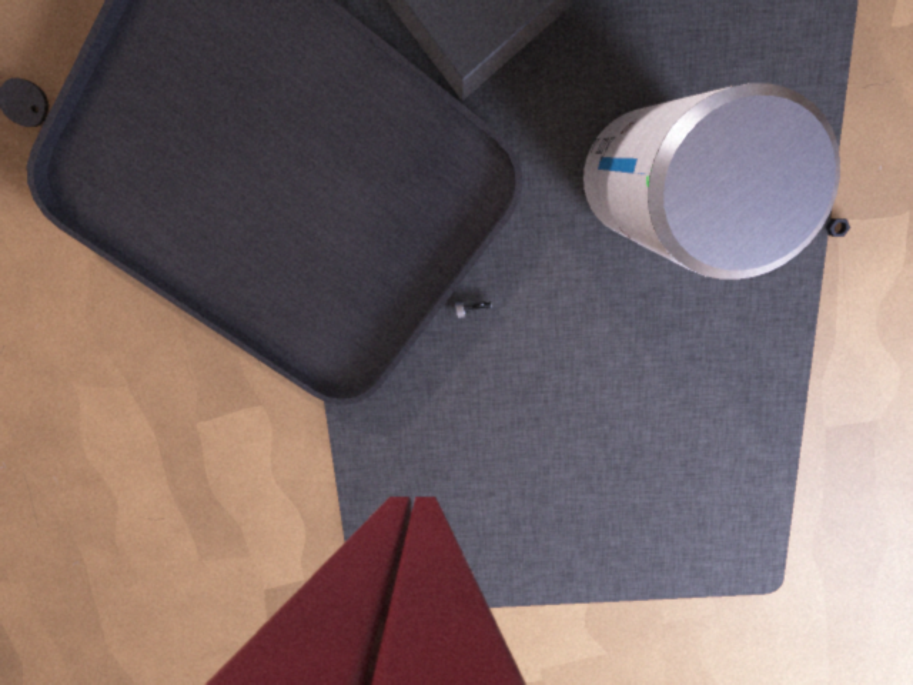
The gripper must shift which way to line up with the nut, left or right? Right
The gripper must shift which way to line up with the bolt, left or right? Right
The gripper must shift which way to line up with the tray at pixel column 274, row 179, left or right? Left
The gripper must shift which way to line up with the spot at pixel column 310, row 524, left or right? Left
